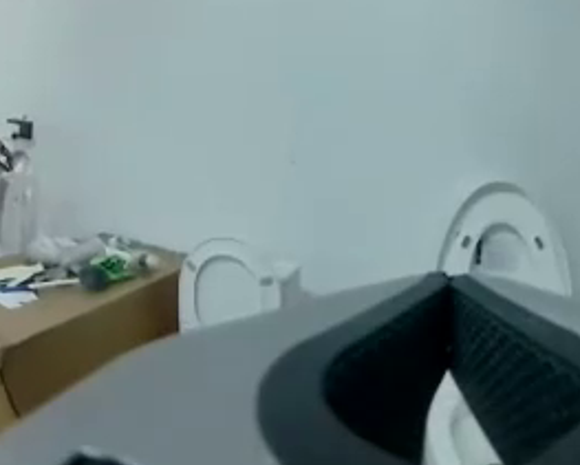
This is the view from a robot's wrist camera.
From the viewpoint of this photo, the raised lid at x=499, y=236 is 0.92 meters away.
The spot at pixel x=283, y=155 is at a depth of 1.23 meters.
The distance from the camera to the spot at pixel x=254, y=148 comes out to 1.27 meters.
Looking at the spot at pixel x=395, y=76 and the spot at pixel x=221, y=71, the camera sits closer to the spot at pixel x=395, y=76.
